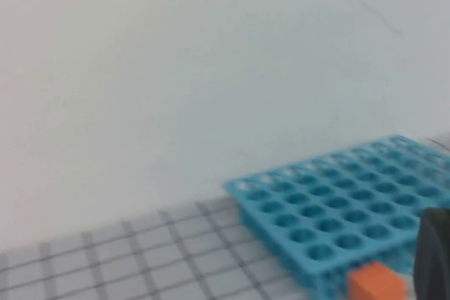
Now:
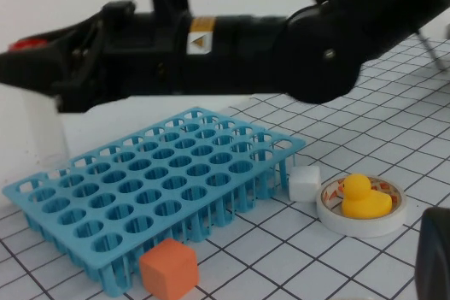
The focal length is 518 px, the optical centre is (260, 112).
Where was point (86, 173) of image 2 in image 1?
[294, 182]
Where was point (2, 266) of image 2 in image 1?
[220, 253]
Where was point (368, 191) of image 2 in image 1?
out of view
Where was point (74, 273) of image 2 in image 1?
[282, 275]
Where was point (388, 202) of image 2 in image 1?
out of view
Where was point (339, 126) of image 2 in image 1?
out of view
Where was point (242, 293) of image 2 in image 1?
out of view
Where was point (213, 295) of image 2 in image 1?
out of view
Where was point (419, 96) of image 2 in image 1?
out of view
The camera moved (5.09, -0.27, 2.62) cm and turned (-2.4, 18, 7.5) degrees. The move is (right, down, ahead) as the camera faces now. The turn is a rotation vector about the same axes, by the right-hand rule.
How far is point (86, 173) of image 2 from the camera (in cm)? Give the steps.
Same point in image 1: (294, 182)
Lens distortion: small
With the camera's turn undone = (294, 182) rotated by (2.4, -18, -7.5) degrees = (137, 167)
Disparity in x = 137 - 86 = 51 px
Pixels from centre = 137 - 260 = -123 px
Depth = (focal length * move right - pixels from centre * move ahead) / disparity = (518 * 5.09 - (-123) * 2.62) / 51 = (2636.62 - (-322.26)) / 51 = 2958.88 / 51 = 58.0 cm
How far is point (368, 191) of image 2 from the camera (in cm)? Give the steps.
Same point in image 1: out of view, so can't triangulate
Depth by eye: about 52.6 cm
